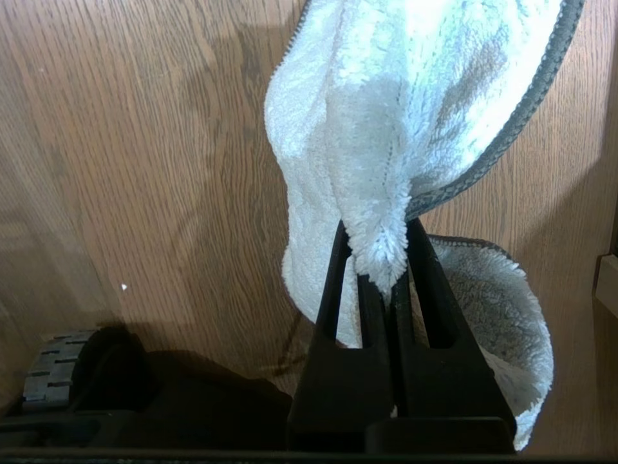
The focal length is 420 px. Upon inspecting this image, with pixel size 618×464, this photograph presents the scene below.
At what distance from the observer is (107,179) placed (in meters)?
0.472

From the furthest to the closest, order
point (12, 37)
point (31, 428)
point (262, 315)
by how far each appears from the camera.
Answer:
1. point (262, 315)
2. point (12, 37)
3. point (31, 428)

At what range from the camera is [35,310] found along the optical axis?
0.550 meters

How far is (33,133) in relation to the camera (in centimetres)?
45.6

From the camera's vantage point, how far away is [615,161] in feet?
1.390

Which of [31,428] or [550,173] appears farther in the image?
[550,173]

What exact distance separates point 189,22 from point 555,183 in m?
0.417

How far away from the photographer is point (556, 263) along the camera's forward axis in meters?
0.476

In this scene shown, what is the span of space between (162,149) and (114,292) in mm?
199

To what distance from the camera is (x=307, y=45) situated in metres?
0.200

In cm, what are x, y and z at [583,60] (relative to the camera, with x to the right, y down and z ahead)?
(27.4, -17.2, 38.8)

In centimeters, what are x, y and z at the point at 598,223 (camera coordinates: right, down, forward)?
(33.7, -1.0, 45.2)

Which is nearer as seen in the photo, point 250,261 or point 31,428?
point 31,428

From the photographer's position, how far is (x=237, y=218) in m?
0.480

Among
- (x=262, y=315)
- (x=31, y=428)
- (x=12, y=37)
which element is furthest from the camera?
(x=262, y=315)

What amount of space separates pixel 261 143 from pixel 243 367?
0.995 ft

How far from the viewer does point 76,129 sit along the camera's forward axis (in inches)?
17.78

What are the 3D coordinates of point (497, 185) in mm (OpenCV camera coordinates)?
(210, -52, 445)

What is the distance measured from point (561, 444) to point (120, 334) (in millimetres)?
645

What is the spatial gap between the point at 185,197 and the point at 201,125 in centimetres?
8.4

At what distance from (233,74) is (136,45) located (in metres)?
0.096

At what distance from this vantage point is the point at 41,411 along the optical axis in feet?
1.427
